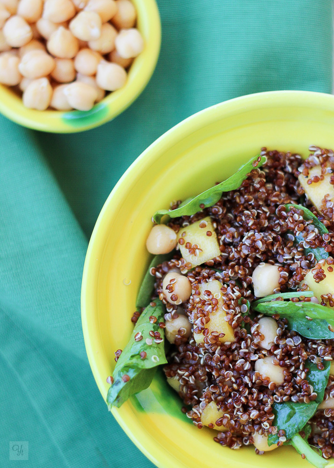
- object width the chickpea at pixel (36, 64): 0.010 meters
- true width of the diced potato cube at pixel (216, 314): 0.013 meters
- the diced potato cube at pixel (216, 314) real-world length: 0.021 meters
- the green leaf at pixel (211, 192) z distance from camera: 0.193 meters
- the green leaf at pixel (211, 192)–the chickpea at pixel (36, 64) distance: 0.077 meters
